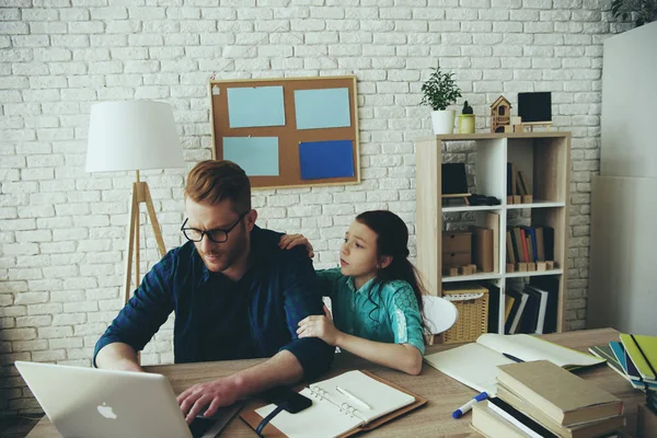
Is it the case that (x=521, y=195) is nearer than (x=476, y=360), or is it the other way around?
(x=476, y=360)

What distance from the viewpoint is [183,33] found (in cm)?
294

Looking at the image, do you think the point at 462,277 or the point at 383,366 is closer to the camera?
the point at 383,366

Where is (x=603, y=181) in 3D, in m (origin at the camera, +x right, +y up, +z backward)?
(1.94, 0.27, -3.26)

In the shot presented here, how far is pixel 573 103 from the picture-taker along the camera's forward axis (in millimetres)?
3328

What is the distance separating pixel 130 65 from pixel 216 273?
196 centimetres

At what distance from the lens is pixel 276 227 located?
3141 mm

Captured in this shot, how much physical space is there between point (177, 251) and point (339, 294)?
624 mm

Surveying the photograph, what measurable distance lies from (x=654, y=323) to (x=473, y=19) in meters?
2.28

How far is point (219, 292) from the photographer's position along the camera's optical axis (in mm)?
1587

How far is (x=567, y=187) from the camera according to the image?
2.93 meters

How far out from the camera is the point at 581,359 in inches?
54.1

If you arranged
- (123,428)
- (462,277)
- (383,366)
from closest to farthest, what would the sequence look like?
(123,428), (383,366), (462,277)

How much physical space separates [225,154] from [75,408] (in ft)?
7.23

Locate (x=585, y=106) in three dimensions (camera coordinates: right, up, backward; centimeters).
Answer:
(185, 81, -334)

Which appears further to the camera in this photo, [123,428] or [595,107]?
[595,107]

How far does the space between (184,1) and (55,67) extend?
2.92 ft

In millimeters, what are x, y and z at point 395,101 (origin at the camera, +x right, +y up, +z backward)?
(457, 799, -3152)

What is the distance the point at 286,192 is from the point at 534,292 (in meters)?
1.79

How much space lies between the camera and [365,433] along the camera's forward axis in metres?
1.05

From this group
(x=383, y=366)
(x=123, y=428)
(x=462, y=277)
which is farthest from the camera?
(x=462, y=277)

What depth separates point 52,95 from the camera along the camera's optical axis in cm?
286

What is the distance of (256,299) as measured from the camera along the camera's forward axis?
1.59 m
